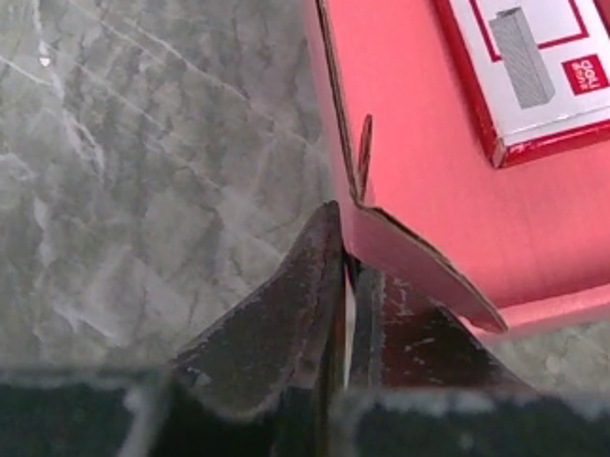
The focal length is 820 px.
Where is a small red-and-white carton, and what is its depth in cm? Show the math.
Position in the image: (550, 97)
Opposite edges: (453, 52), (593, 5)
Apparent span = √((593 − 453)² + (52 − 5)²) = 148 px
True span ≈ 3.9 cm
Distance = focal length × true span ÷ apparent span = 820 × 3.9 ÷ 148 = 21.6 cm
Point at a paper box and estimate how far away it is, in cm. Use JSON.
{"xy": [578, 236], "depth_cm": 20.8}
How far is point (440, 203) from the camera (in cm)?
21.2
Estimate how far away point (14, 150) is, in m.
0.223
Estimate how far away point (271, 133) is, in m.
0.223
